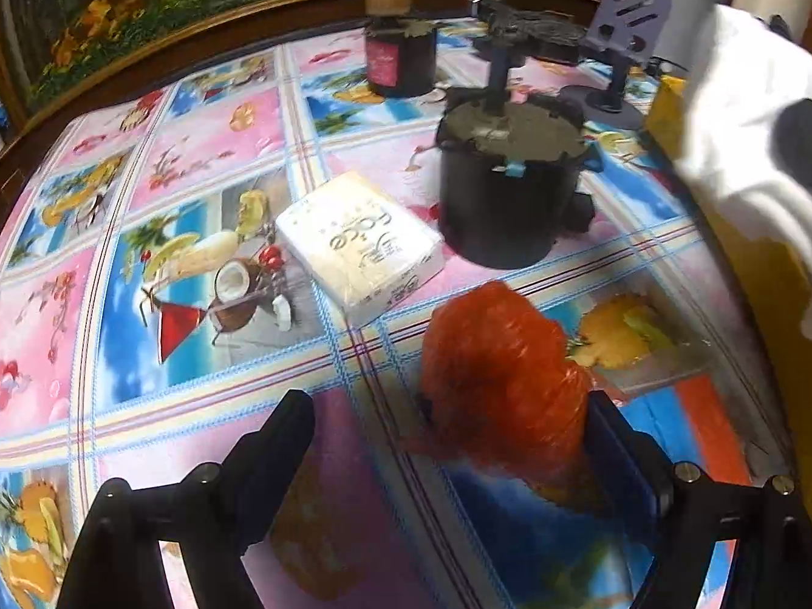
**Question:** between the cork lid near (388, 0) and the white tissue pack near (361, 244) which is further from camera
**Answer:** cork lid

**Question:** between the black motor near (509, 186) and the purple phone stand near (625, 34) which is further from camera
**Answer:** purple phone stand

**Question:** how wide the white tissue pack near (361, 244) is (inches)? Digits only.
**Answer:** 1.9

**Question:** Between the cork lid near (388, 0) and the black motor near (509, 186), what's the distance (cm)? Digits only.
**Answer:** 19.5

